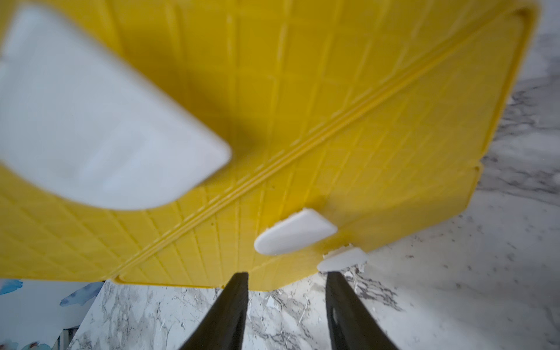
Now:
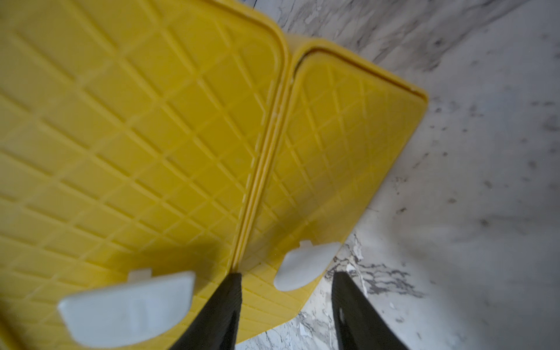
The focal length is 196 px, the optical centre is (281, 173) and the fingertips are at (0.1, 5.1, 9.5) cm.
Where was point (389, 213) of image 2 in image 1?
[399, 254]
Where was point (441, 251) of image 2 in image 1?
[425, 290]
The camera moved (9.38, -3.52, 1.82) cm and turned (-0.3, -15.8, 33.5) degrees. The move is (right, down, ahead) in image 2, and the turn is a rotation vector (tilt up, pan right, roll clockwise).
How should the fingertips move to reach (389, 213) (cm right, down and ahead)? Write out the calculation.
Same point in image 1: (399, 254)
Lens distortion: small
Without the rotation = (399, 254) rotated by (0.3, 15.8, -33.5) degrees = (523, 157)
Shift in x = 523 − 389 = 134 px
Pixels from centre = 523 − 281 = 242 px
Depth = (focal length × move right − pixels from centre × move ahead) / shift = (196 × 9.38 − 242 × 1.82) / 134 = (1838.48 − 440.44) / 134 = 1398.04 / 134 = 10.4 cm
Right of the camera = (x − centre x) × depth / focal length = (389 − 281) × 10.4 / 196 = 5.7 cm
Down from the camera = (y − centre y) × depth / focal length = (213 − 173) × 10.4 / 196 = 2.1 cm
From the fingertips = (right, down, depth) − fingertips = (5.7, 2.1, 10.4) − (0.1, 5.1, 9.5) = (5.6, -3.0, 0.9) cm
Would the fingertips close on that exact spot? no
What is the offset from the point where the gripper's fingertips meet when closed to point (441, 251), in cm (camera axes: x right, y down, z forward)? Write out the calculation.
Same point in image 1: (425, 290)
Lens distortion: small
Without the rotation = (425, 290) rotated by (0.3, 15.8, -33.5) degrees = (595, 177)
Shift in x = 595 − 441 = 154 px
Pixels from centre = 595 − 281 = 314 px
Depth = (focal length × move right − pixels from centre × move ahead) / shift = (196 × 9.38 − 314 × 1.82) / 154 = (1838.48 − 571.48) / 154 = 1267 / 154 = 8.2 cm
Right of the camera ≈ 6.8 cm
Down from the camera ≈ 3.1 cm
From the fingertips = (right, down, depth) − fingertips = (6.8, 3.1, 8.2) − (0.1, 5.1, 9.5) = (6.7, -2.0, -1.3) cm
Would the fingertips close on that exact spot? no
